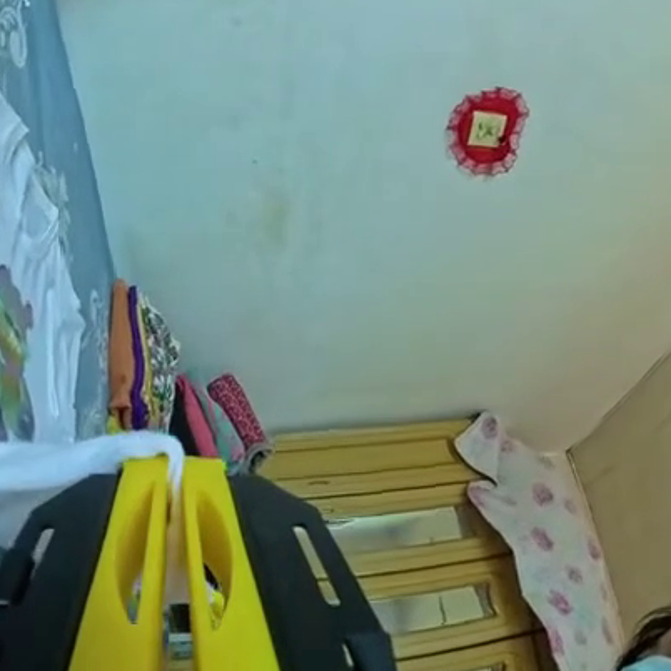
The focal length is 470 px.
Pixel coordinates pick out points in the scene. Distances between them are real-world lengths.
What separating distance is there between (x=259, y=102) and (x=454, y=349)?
145.2 centimetres

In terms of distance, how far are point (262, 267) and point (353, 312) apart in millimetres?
455

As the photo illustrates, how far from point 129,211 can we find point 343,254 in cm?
74.7

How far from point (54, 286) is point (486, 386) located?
230.9cm

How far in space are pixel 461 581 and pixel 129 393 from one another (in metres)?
1.845

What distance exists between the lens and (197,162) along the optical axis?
132.9cm

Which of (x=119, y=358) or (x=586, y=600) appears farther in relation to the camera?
(x=586, y=600)

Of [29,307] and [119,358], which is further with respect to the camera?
[119,358]

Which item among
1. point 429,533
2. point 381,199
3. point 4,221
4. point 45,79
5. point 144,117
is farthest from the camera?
point 429,533

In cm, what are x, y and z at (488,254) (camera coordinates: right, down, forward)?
(60.3, -33.0, 188.2)

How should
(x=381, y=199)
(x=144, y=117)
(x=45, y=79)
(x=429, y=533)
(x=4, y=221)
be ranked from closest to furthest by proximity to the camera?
(x=4, y=221)
(x=45, y=79)
(x=144, y=117)
(x=381, y=199)
(x=429, y=533)

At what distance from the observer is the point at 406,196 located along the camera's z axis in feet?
5.283

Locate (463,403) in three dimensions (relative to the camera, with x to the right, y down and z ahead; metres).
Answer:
(0.732, 0.347, 2.688)

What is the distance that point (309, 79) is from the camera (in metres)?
1.248

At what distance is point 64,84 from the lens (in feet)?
3.019

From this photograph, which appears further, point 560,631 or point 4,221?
point 560,631

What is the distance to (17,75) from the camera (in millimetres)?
635

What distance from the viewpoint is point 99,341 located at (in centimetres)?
111.5

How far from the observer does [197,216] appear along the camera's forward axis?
4.776 feet

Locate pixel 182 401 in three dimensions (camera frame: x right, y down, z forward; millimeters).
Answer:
(-569, 237, 1696)

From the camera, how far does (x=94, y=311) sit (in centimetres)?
107.7

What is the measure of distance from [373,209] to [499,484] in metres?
1.617

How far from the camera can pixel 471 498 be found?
234.3 centimetres
